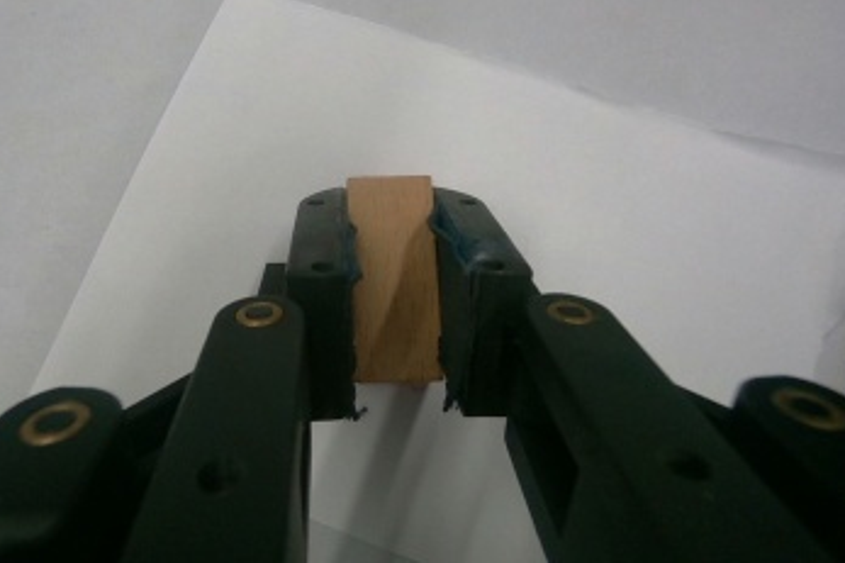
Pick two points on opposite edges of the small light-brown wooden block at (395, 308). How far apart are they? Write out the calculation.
Real size ~ 3.7 cm
Edges: (389, 179), (399, 381)
Apparent size = sqrt((399 - 389)**2 + (381 - 179)**2) = 202 px
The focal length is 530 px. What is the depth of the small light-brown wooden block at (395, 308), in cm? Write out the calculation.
Distance from the camera = focal length * real size / apparent size = 530 * 3.7 / 202 = 9.7 cm
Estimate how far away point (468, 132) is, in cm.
11.9
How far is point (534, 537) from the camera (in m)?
0.101
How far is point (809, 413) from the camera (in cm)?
6.2
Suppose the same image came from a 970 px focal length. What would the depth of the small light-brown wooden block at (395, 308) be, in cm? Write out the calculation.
Distance from the camera = focal length * real size / apparent size = 970 * 3.7 / 202 = 17.8 cm
